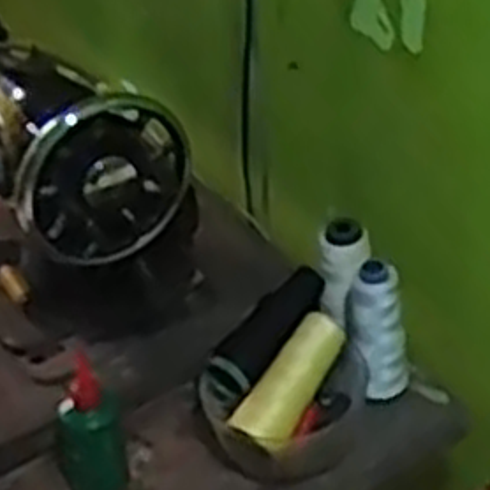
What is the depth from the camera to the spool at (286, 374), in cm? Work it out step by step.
Edge pixels: (339, 324), (252, 441)
Actual size parallel to the image plane ≈ 10.7 cm
Apparent size = √((339 - 252)² + (441 - 324)²) = 146 px
Focal length ≈ 1250 px
Depth = focal length × actual size / apparent size = 1250 × 10.7 / 146 = 91.6 cm
